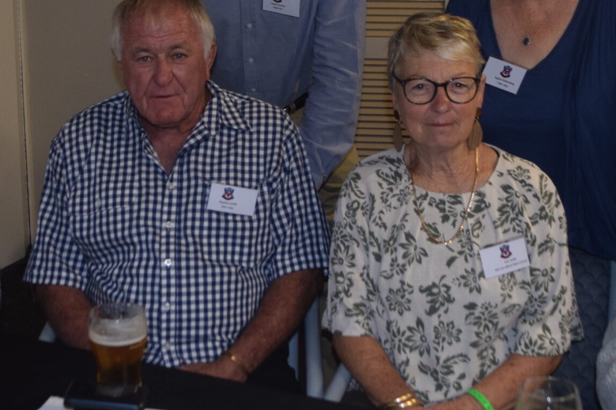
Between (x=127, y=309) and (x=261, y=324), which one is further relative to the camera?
(x=261, y=324)

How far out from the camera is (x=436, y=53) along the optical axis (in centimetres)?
196

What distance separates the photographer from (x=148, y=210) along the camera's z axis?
215 cm

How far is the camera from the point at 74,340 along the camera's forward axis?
84.2 inches

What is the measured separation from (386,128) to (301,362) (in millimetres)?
2856

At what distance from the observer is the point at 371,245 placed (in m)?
2.03

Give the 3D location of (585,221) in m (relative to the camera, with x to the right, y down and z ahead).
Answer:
(0.70, 0.04, 2.33)

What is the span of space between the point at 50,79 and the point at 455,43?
3.56 m

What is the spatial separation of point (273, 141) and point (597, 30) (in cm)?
88

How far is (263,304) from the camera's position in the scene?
7.28 feet

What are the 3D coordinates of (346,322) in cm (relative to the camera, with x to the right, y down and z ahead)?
(8, 25, 200)

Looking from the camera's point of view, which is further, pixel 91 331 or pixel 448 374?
pixel 448 374

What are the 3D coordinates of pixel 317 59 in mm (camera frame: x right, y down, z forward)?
(31, -466, 2885)

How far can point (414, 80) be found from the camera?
6.49ft

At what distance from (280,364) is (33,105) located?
10.7 ft

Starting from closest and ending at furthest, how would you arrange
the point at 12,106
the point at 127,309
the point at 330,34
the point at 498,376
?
the point at 127,309, the point at 498,376, the point at 330,34, the point at 12,106

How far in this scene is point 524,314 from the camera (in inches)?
78.8

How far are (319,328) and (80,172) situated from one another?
715 mm

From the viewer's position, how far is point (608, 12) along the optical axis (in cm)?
232

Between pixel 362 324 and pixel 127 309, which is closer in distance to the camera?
pixel 127 309

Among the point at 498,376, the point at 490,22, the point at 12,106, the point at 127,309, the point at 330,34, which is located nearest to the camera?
the point at 127,309

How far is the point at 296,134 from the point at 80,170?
0.54m

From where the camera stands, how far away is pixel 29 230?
199 inches
